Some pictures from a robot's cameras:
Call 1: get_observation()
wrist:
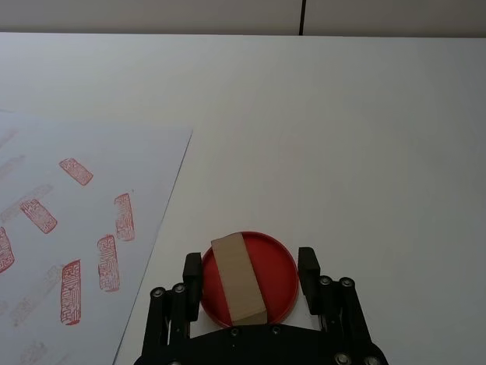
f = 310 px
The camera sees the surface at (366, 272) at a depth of 20 cm.
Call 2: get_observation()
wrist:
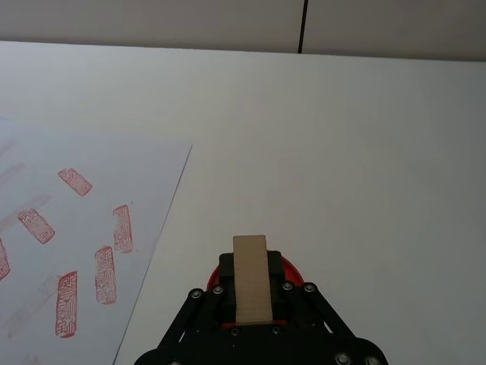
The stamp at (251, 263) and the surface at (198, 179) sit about 12 cm from each other.
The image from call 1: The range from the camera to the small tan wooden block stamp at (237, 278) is 17 cm.
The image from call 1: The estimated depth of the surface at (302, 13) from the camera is 38 cm.
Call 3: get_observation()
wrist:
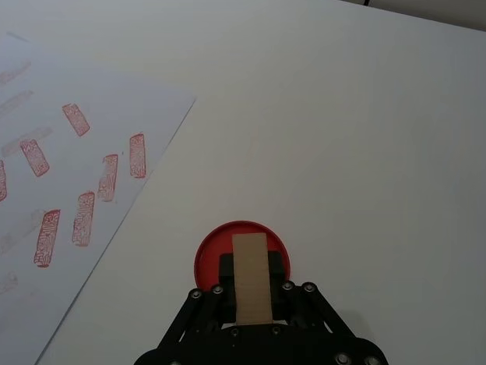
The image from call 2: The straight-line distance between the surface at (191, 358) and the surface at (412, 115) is 32 cm.
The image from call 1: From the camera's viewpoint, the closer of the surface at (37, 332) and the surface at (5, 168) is the surface at (37, 332).
